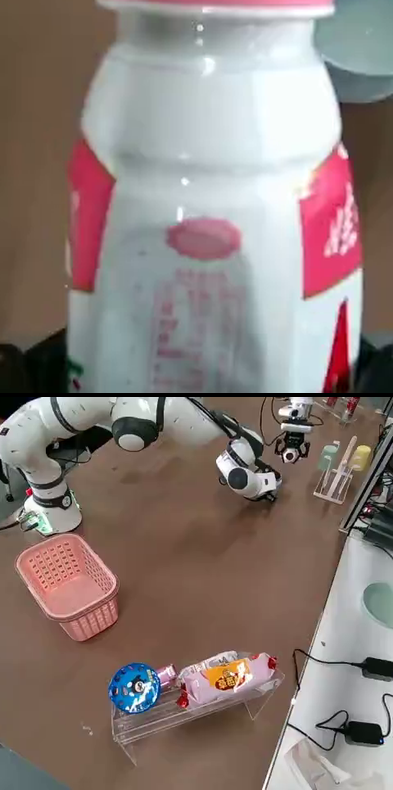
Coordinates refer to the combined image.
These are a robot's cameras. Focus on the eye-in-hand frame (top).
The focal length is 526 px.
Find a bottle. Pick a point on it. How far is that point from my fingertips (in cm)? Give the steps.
Where the fingertips would meet: pixel (220, 295), depth ≈ 15.6 cm
Bottle: pixel (212, 200), depth ≈ 7.6 cm
Forward = object depth − fingertip depth = 7.6 − 15.6 = -8.0 cm
Right of the fingertips ≈ 0.3 cm
Down from the fingertips ≈ -4.0 cm
Total distance = √(forward² + right² + down²) = √((-8.0)² + 0.3² + (-4.0)²) = 8.9 cm
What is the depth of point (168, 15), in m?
0.076
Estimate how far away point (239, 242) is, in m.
0.077
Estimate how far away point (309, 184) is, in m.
0.082
